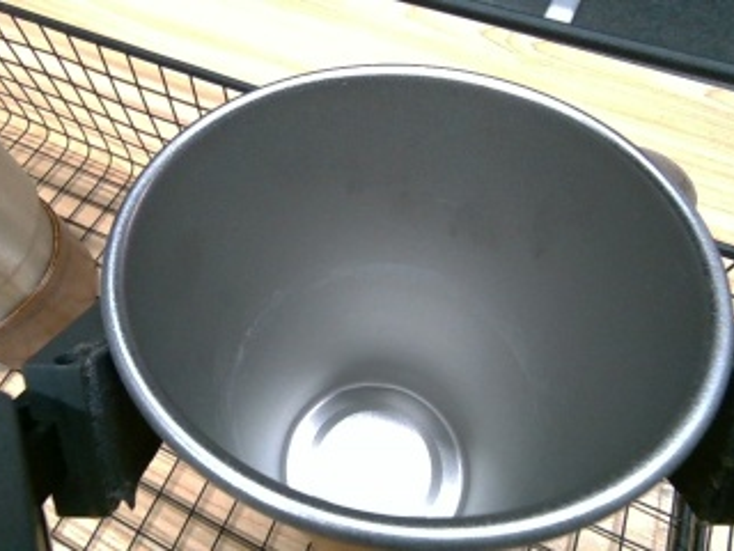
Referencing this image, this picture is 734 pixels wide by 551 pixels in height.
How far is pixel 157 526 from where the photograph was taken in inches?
6.30

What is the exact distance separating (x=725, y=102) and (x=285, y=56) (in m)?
0.233

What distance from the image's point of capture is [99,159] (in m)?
0.235

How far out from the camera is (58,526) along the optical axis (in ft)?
0.521

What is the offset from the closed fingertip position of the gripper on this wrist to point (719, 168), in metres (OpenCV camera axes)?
(0.162, -0.057, 0.129)

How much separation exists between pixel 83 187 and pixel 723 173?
0.300 metres

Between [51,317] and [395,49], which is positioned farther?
[395,49]

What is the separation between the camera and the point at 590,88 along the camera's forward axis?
26.6 centimetres

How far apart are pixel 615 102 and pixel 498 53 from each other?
67mm

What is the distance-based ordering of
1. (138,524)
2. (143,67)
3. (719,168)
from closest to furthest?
1. (138,524)
2. (719,168)
3. (143,67)

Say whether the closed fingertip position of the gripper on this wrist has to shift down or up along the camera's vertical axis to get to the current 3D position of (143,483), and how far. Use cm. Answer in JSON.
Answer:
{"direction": "down", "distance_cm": 6.5}

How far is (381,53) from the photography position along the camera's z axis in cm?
27.5

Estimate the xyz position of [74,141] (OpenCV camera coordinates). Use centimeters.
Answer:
(-14.5, -6.7, 24.0)

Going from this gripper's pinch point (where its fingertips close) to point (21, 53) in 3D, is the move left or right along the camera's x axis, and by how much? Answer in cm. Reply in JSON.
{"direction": "left", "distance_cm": 19.9}

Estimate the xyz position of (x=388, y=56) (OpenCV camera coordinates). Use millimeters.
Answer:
(12, -121, 274)

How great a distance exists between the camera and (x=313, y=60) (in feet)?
0.890

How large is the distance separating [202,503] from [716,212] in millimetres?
244

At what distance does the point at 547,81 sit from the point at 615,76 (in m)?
0.038

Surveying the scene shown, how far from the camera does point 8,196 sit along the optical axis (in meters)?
0.145

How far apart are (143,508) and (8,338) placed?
0.074 metres

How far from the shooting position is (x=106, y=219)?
218mm

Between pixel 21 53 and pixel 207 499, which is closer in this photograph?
pixel 207 499

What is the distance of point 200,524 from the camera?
0.527 ft

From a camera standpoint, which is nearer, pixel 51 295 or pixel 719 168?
pixel 51 295

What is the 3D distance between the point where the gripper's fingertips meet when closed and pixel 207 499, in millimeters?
103

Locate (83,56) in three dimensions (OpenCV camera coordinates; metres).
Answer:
(-0.159, -0.123, 0.271)

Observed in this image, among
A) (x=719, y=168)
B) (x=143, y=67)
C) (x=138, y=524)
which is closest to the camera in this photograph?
(x=138, y=524)
